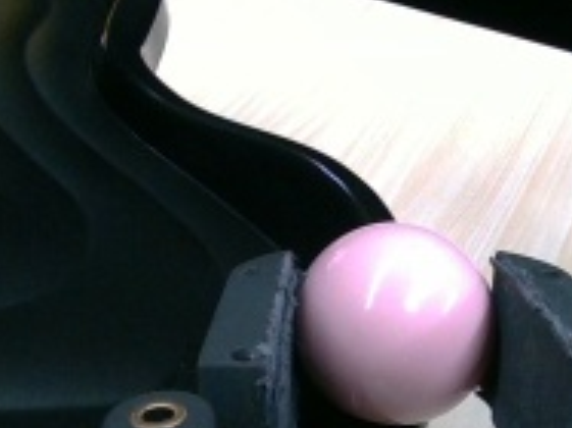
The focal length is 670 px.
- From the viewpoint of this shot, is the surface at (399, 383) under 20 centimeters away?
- yes
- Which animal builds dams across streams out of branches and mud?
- Beavers build dams out of branches and mud.
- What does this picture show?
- A shiny pink ball sits between two dark gripper jaws, beside a curved black object on a pale, streaked surface.
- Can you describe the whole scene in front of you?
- My two dark jaws are on either side of a smooth, glossy pink ball in the lower part of the view. A large black object with a wavy, curved edge fills the left side. Behind it is a brightly lit, pale surface with light brown streaks, like wood grain.
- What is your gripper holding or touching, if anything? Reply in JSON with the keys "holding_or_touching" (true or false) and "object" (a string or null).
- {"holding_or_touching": true, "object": "glossy pink ball"}
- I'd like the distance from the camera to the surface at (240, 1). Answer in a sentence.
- It's 49.3 centimeters away.
